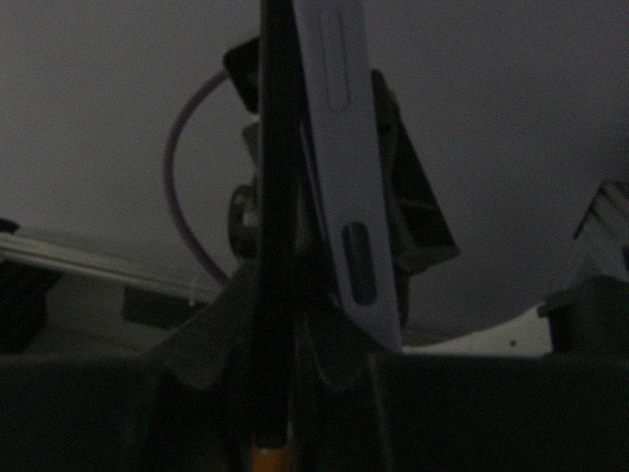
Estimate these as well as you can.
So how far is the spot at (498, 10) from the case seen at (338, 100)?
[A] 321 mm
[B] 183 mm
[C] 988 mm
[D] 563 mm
[D] 563 mm

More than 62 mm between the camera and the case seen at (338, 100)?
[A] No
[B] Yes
[B] Yes

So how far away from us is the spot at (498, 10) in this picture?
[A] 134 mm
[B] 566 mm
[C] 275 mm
[B] 566 mm

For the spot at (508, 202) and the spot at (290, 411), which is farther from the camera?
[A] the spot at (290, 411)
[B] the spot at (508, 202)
[B] the spot at (508, 202)

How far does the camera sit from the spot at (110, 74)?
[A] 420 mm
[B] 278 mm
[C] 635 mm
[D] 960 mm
[C] 635 mm

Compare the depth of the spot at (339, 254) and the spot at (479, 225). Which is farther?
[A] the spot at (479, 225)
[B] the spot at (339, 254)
[A] the spot at (479, 225)

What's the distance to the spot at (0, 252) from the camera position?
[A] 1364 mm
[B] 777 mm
[B] 777 mm

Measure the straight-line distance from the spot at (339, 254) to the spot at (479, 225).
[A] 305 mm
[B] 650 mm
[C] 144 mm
[B] 650 mm

